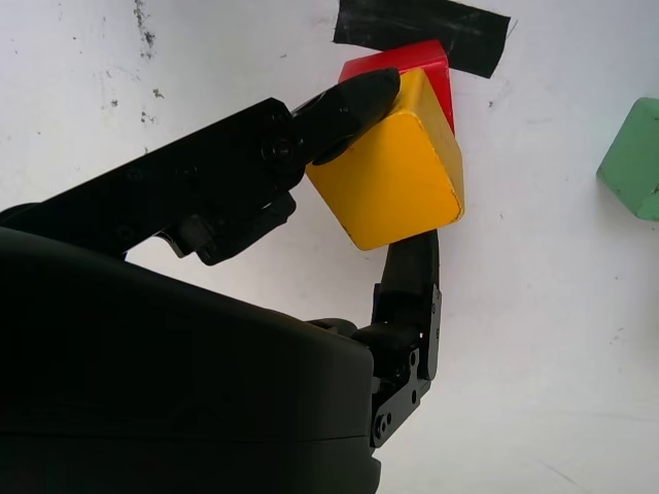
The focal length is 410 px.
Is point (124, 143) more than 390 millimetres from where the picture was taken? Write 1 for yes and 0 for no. 0
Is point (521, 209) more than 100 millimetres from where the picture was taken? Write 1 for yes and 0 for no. 1
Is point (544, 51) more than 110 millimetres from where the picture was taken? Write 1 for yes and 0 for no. 1
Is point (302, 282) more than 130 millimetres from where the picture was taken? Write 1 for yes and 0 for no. 1
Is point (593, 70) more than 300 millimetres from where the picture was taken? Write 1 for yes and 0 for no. 0
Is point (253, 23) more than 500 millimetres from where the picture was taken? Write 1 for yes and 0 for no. 0
